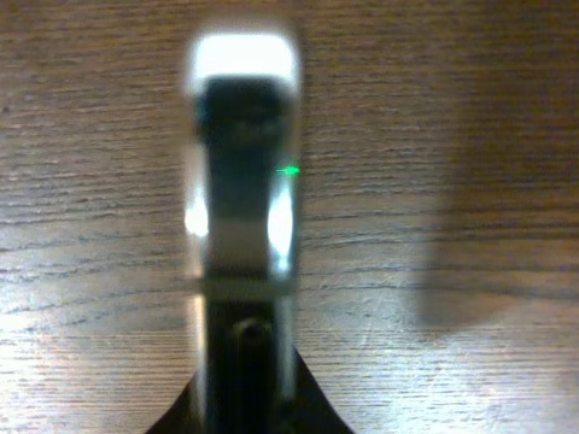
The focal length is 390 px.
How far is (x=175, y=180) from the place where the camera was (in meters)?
0.096

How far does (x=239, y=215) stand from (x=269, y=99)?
0.093 feet

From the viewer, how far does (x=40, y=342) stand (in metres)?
0.111

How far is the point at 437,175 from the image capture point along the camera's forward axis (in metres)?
0.105

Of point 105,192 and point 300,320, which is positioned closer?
point 105,192

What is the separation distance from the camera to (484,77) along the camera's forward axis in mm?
97

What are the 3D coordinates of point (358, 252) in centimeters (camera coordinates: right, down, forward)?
(1.9, 1.0, 11.1)

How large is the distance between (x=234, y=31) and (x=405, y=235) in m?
0.068

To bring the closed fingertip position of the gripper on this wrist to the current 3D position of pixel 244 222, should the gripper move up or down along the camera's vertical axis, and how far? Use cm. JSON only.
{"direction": "up", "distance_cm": 3.3}

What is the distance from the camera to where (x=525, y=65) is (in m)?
0.097

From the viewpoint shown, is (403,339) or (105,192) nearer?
(105,192)

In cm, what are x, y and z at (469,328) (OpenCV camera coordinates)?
(5.6, 3.5, 12.5)

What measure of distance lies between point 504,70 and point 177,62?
0.077m

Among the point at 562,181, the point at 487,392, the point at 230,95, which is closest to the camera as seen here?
the point at 230,95

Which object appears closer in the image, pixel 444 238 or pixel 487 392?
pixel 444 238

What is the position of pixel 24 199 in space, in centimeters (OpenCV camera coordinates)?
(-6.8, -0.4, 9.5)

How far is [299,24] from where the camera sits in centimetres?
8.8

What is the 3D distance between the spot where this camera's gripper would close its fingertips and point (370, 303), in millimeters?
40

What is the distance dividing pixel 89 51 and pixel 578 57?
0.114m

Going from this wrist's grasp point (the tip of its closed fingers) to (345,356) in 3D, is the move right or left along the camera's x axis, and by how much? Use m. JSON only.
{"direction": "right", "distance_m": 0.025}

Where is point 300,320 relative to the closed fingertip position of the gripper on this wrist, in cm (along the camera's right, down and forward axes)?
(1.1, -0.3, 2.2)

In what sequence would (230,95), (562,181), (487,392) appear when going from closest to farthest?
(230,95) < (562,181) < (487,392)

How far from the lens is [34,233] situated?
98mm

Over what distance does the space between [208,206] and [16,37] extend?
0.056m

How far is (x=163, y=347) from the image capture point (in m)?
0.116

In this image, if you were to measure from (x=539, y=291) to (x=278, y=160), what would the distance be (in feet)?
0.298

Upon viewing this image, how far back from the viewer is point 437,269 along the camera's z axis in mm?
115
